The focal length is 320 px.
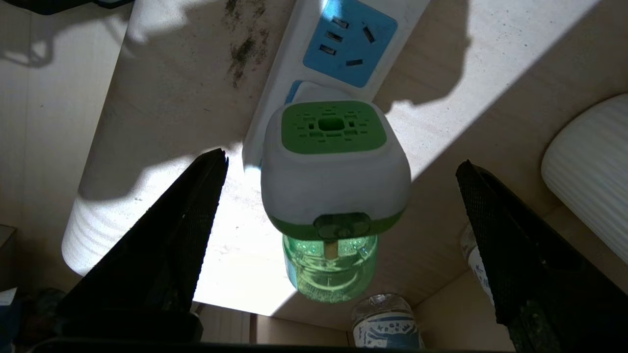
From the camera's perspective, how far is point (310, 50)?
0.157 meters

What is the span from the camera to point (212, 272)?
0.932ft

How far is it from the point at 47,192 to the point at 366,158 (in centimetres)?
138.5

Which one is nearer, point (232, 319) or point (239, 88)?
point (239, 88)

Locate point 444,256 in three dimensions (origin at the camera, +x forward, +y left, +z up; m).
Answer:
(0.332, -0.136, -0.083)

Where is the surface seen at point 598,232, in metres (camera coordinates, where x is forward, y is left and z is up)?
(0.220, -0.198, -0.038)

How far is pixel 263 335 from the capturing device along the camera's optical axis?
1.115 ft

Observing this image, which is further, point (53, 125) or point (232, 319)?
point (53, 125)

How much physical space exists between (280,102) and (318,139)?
68 mm

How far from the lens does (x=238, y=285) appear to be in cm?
30.4

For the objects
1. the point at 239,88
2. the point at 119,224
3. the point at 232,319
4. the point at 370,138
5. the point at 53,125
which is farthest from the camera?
the point at 53,125

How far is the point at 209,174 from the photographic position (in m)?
0.102

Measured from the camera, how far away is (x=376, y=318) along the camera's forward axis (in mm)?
340

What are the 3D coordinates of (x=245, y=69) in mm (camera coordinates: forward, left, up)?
(183, 41, 63)

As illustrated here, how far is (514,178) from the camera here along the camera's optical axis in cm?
27.2

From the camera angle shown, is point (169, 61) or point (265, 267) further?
point (265, 267)

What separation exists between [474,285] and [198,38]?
349 mm

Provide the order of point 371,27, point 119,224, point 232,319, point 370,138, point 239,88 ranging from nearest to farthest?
point 370,138
point 371,27
point 239,88
point 119,224
point 232,319

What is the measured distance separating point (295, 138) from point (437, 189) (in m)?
0.194

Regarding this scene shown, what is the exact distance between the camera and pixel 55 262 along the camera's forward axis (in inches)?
51.25

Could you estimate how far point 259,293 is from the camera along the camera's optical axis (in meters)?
0.318

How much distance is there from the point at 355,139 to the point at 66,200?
1.368 m

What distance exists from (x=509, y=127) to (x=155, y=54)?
24.4cm
